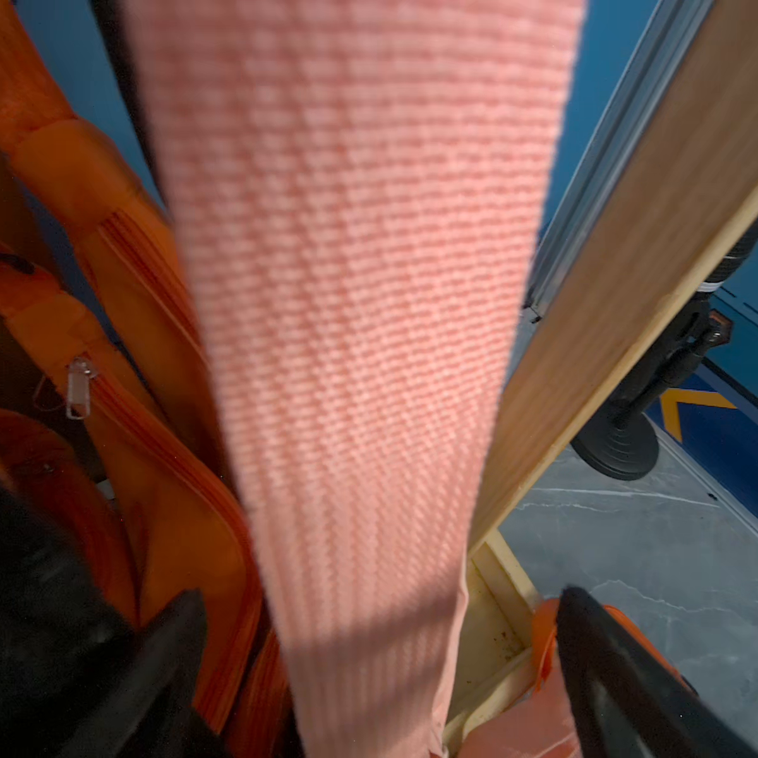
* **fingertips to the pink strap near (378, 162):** 8.7 centimetres
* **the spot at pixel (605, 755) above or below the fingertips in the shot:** below
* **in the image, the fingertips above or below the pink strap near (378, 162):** below
